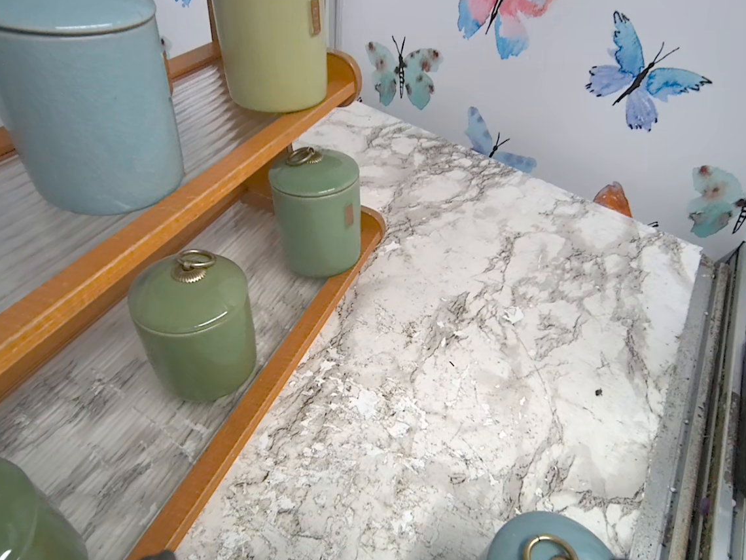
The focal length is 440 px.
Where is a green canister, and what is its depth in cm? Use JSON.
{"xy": [188, 296], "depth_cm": 27.7}
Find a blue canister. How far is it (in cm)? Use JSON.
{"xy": [57, 26], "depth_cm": 17.7}
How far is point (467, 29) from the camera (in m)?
0.692
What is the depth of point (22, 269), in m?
0.204
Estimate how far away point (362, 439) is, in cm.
34.0
